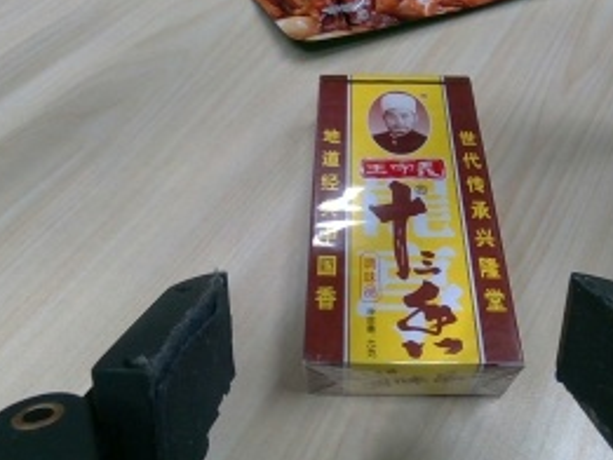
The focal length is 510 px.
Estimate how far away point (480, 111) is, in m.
0.222
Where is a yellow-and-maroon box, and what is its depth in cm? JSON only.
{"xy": [412, 327], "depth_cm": 13.9}
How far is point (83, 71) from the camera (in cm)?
23.2
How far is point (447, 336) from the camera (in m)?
0.137
